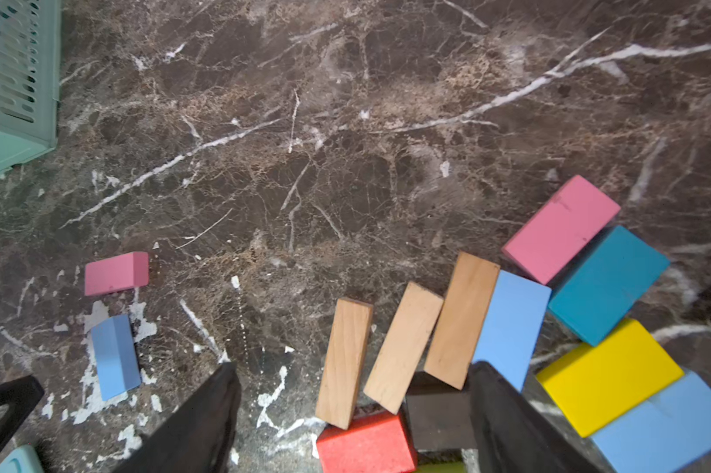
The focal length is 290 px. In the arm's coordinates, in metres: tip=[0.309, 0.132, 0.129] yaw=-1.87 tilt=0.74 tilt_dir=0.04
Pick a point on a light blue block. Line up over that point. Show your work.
Light blue block: at (683, 421)
Spot straight below the gripper: (400, 331)
Error right in the picture ≈ 0.140 m
Error up in the picture ≈ -0.033 m
Picture right, in the arm's axes = (cos(yaw), sin(yaw)) = (cos(-1.87), sin(-1.87)) = (-0.295, -0.956)
Picture up, in the arm's axes = (-sin(yaw), cos(yaw)) = (0.956, -0.295)
Move = error right * picture right + error up * picture up = 0.140 * (-0.295, -0.956) + (-0.033) * (0.956, -0.295) = (-0.073, -0.124) m
Goal = tip + move = (0.309, 0.132) + (-0.073, -0.124) = (0.236, 0.008) m
Length of the move = sqrt((-0.073)^2 + (-0.124)^2) = 0.144 m
Lined up already (within 0.02 m)? 0.144 >= 0.02, so no
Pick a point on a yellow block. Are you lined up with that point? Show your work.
Yellow block: at (601, 379)
Spot straight below the gripper: (400, 331)
Error right in the picture ≈ 0.108 m
Error up in the picture ≈ -0.018 m
Picture right, in the arm's axes = (cos(yaw), sin(yaw)) = (cos(-1.87), sin(-1.87)) = (-0.295, -0.956)
Picture up, in the arm's axes = (-sin(yaw), cos(yaw)) = (0.956, -0.295)
Move = error right * picture right + error up * picture up = 0.108 * (-0.295, -0.956) + (-0.018) * (0.956, -0.295) = (-0.049, -0.098) m
Goal = tip + move = (0.309, 0.132) + (-0.049, -0.098) = (0.260, 0.034) m
Length of the move = sqrt((-0.049)^2 + (-0.098)^2) = 0.110 m
Lined up (within 0.02 m)? 0.110 >= 0.02, so no
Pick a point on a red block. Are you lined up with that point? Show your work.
Red block: at (371, 448)
Spot straight below the gripper: (400, 331)
Error right in the picture ≈ -0.021 m
Error up in the picture ≈ -0.067 m
Picture right, in the arm's axes = (cos(yaw), sin(yaw)) = (cos(-1.87), sin(-1.87)) = (-0.295, -0.956)
Picture up, in the arm's axes = (-sin(yaw), cos(yaw)) = (0.956, -0.295)
Move = error right * picture right + error up * picture up = -0.021 * (-0.295, -0.956) + (-0.067) * (0.956, -0.295) = (-0.058, 0.040) m
Goal = tip + move = (0.309, 0.132) + (-0.058, 0.040) = (0.251, 0.172) m
Length of the move = sqrt((-0.058)^2 + 0.040^2) = 0.070 m
Lined up (within 0.02 m)? 0.070 >= 0.02, so no
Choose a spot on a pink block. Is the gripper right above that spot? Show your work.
Pink block: at (575, 214)
Spot straight below the gripper: (400, 331)
Error right in the picture ≈ 0.106 m
Error up in the picture ≈ 0.067 m
Picture right, in the arm's axes = (cos(yaw), sin(yaw)) = (cos(-1.87), sin(-1.87)) = (-0.295, -0.956)
Picture up, in the arm's axes = (-sin(yaw), cos(yaw)) = (0.956, -0.295)
Move = error right * picture right + error up * picture up = 0.106 * (-0.295, -0.956) + 0.067 * (0.956, -0.295) = (0.033, -0.121) m
Goal = tip + move = (0.309, 0.132) + (0.033, -0.121) = (0.342, 0.011) m
Length of the move = sqrt(0.033^2 + (-0.121)^2) = 0.125 m
Lined up (within 0.02 m)? 0.125 >= 0.02, so no
